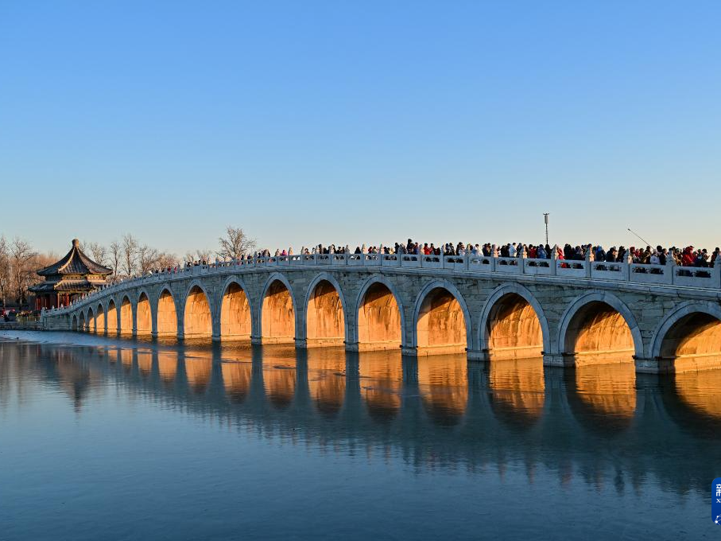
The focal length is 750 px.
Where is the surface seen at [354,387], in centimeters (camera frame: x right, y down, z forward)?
(-19, 353, 2258)

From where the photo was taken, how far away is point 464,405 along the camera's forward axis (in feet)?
61.2

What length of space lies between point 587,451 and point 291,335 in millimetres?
31866

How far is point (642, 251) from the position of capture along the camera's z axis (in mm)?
24685

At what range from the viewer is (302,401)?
20.0 metres

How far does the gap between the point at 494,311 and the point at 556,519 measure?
18.5 metres

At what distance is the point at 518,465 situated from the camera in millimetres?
12196

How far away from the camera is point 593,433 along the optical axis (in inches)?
575

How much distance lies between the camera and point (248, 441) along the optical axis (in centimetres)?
1464

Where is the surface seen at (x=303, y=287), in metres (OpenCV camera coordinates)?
(-2.93, 0.88, 38.48)

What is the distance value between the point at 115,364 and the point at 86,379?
6377 mm

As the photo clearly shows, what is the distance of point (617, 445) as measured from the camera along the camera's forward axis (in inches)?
535

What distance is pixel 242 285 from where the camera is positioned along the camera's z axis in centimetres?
4465

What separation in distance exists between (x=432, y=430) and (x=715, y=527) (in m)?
7.06

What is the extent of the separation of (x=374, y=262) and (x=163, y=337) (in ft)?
87.9

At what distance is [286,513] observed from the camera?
9903 mm

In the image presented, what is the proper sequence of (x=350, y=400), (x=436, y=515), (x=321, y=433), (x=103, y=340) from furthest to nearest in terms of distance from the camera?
(x=103, y=340), (x=350, y=400), (x=321, y=433), (x=436, y=515)

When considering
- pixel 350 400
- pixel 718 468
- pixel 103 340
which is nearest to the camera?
pixel 718 468

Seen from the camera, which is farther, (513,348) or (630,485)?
(513,348)

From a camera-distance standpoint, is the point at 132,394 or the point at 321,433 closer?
the point at 321,433

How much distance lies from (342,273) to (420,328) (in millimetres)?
5765

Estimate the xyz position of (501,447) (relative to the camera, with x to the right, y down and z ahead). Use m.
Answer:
(2.56, 3.22, 13.63)

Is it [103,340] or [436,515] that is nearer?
[436,515]
